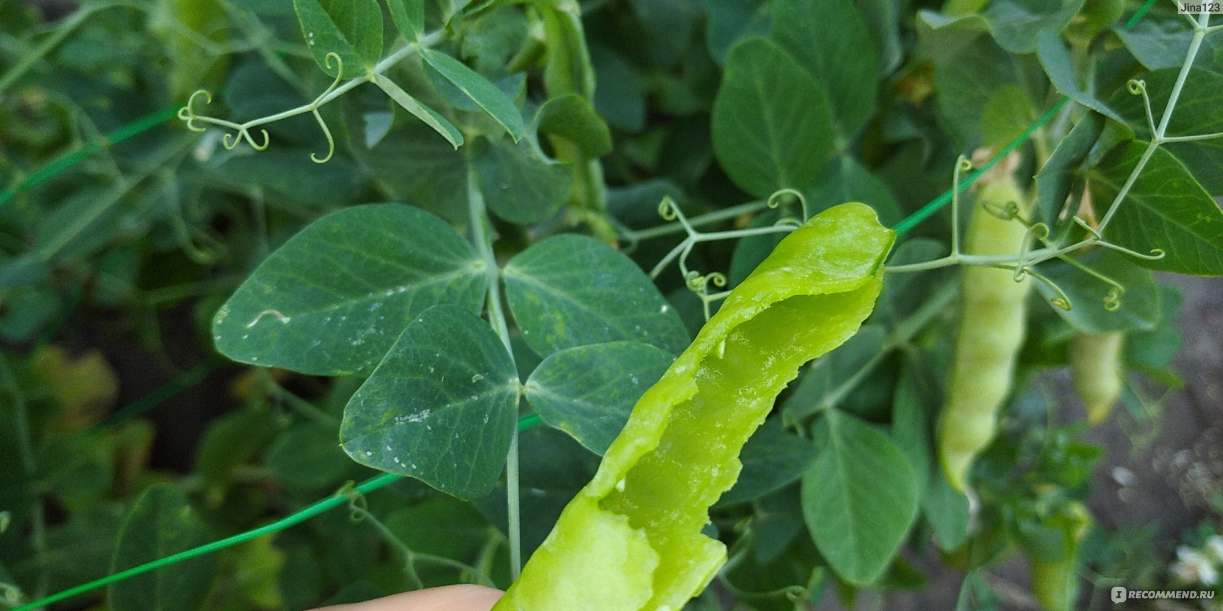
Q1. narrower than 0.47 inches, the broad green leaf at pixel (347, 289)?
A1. No.

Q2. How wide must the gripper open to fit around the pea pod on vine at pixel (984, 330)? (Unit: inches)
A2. 0.6 inches.

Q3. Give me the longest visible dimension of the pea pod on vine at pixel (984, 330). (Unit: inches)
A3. 3.0 inches.

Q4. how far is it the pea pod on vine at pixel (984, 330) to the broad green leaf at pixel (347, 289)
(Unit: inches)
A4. 5.7 inches.

